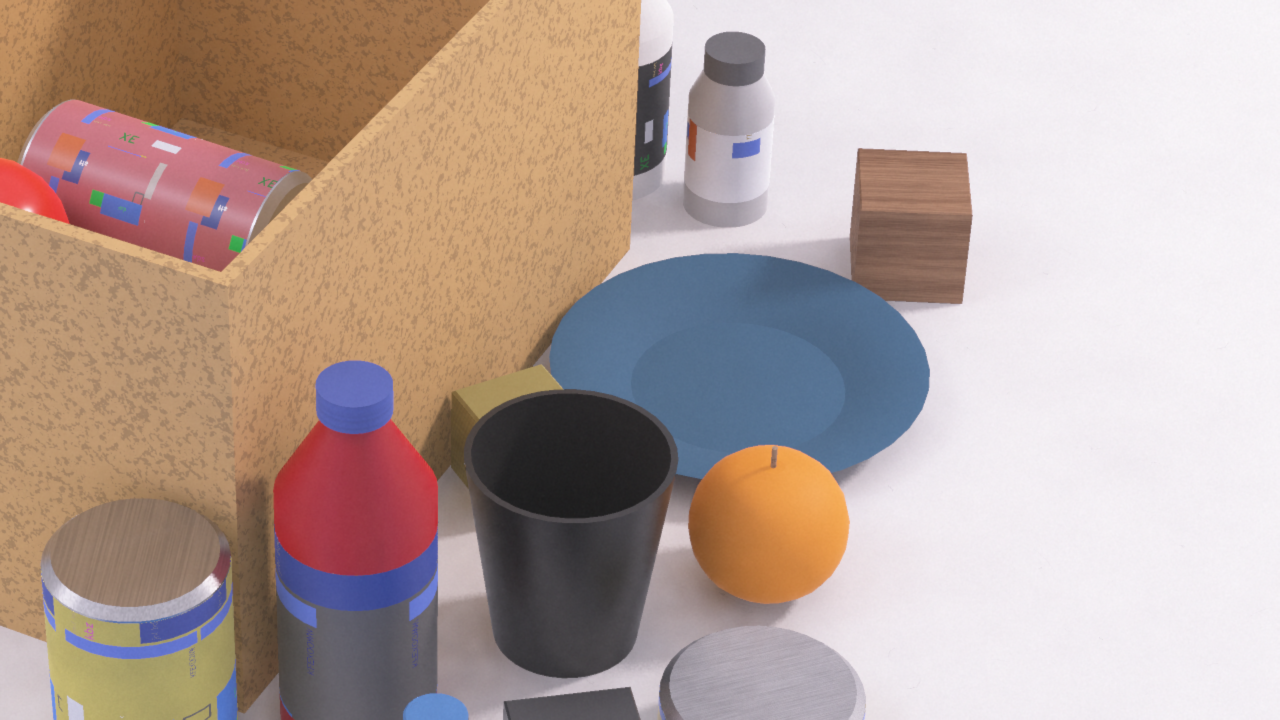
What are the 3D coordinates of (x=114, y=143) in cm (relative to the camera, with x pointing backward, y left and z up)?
(-151.3, 22.8, 9.4)

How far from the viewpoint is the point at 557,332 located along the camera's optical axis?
1648 mm

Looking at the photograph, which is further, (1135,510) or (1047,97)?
(1047,97)

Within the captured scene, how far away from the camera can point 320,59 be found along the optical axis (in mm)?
1746

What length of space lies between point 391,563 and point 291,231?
0.136 m

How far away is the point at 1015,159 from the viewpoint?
5.949ft

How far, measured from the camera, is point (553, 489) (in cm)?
150.4

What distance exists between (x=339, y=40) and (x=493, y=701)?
411 millimetres

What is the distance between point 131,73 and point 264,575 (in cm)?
39.9

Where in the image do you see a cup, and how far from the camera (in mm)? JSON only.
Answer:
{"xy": [569, 566], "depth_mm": 1432}

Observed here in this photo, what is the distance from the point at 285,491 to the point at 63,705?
0.124m

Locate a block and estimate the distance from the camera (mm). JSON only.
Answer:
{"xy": [911, 224], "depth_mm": 1680}

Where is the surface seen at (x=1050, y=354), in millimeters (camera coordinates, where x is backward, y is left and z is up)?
(-1679, -197, 3)

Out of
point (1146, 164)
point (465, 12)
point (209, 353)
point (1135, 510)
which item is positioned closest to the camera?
point (209, 353)

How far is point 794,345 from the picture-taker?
167.0 cm

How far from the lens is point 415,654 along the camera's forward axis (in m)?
1.412

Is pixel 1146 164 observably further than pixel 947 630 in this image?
Yes

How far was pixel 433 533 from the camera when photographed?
4.557ft

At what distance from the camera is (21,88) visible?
164.8 cm
